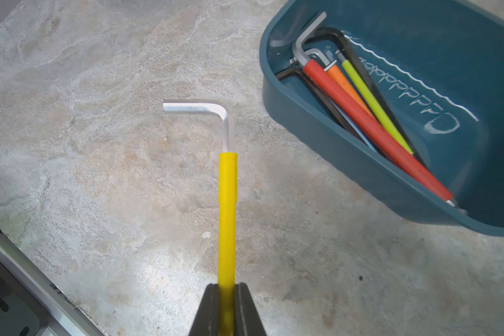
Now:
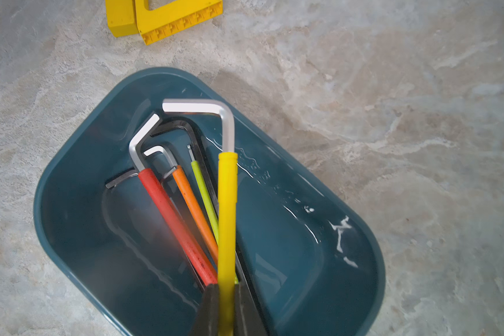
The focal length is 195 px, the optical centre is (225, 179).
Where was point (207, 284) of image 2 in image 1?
[384, 147]
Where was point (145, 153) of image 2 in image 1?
[305, 53]
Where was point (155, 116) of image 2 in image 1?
[322, 15]
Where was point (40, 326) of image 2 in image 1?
[210, 202]
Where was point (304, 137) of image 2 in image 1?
hidden
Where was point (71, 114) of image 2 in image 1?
[226, 34]
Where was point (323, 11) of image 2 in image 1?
out of view
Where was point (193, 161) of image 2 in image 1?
[344, 61]
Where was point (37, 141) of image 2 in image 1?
[198, 55]
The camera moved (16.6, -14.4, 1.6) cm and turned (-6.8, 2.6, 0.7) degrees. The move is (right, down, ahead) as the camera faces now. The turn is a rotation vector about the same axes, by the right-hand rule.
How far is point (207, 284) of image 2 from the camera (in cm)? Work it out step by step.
Match in image 1: (384, 147)
Lens distortion: small, but non-square pixels can throw off triangulation
Depth ≈ 18.0 cm
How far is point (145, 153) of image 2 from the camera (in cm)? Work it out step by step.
Match in image 1: (305, 53)
Lens distortion: small, but non-square pixels can throw off triangulation
Depth ≈ 20.7 cm
